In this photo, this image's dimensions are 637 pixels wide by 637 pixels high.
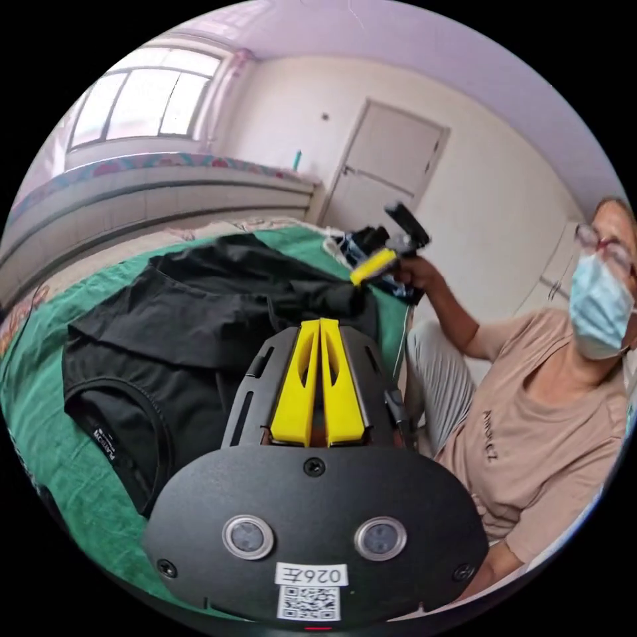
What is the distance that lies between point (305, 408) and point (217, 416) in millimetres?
294

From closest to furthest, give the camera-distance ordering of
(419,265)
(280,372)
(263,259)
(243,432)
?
(243,432)
(280,372)
(419,265)
(263,259)

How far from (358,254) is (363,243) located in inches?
2.73

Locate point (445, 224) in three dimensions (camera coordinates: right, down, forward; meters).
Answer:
(1.748, -1.418, 2.074)

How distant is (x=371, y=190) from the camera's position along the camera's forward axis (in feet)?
7.623

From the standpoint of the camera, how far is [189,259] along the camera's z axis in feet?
1.601

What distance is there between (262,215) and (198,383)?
2.319m

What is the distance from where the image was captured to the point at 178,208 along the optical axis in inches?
41.01

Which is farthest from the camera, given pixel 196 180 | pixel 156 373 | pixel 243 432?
pixel 196 180

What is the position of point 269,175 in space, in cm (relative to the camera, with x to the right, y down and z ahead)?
(-59.2, -167.5, 165.2)

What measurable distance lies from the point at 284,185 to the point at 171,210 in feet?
4.934

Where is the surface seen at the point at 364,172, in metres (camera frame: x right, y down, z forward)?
(0.638, -2.277, 2.196)

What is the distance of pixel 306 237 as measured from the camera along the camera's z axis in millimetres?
1132

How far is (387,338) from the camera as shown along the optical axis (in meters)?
0.619

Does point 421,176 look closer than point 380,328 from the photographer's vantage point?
No

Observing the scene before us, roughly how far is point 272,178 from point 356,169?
1.356 meters

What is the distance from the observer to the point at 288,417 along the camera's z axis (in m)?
0.068

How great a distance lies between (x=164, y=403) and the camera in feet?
0.777

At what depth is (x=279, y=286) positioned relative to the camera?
0.619 m

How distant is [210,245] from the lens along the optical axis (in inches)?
21.59

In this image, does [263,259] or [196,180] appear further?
[196,180]

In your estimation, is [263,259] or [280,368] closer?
[280,368]

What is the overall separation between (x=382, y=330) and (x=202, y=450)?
609 millimetres
